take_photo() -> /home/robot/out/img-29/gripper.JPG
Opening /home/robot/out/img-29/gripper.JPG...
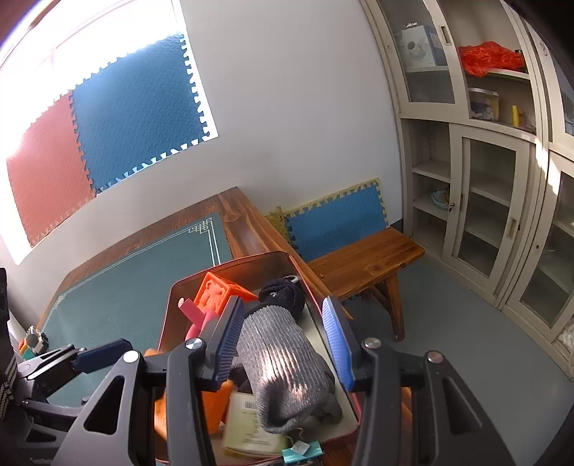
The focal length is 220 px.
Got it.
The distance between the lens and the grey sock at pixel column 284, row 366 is 121 mm.
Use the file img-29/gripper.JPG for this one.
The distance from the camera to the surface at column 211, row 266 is 420 mm.
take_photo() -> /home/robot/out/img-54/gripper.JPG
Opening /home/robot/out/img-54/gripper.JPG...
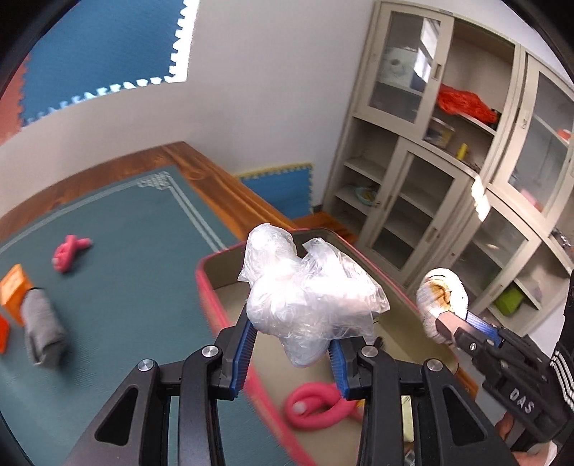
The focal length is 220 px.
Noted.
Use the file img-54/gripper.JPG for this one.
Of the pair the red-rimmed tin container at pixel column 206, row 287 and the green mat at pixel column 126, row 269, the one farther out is the green mat.
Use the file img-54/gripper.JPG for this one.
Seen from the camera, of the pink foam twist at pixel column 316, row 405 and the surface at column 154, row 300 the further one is the surface at column 154, row 300.
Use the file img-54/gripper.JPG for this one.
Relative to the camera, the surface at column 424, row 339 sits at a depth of 203 mm.
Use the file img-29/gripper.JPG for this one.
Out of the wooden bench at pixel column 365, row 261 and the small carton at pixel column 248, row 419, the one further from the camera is the wooden bench.
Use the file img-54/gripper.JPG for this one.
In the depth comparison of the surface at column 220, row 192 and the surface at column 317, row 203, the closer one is the surface at column 220, row 192.
